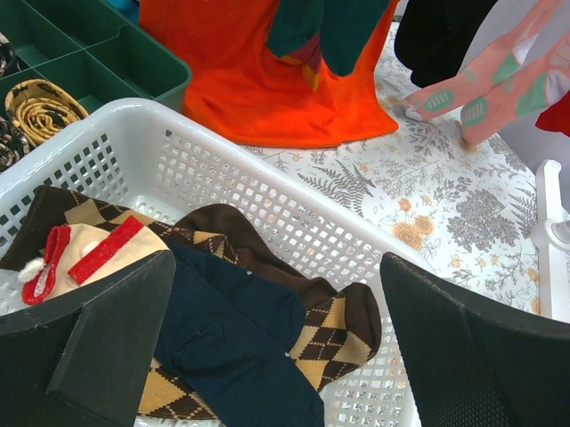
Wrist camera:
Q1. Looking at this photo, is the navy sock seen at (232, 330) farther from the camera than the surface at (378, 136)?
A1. No

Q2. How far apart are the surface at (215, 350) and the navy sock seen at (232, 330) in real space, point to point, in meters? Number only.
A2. 0.021

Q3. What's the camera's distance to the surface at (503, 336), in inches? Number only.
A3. 2.6

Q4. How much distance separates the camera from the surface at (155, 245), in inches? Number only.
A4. 12.8

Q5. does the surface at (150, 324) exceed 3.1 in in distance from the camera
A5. Yes

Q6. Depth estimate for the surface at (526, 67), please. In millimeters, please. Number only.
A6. 496

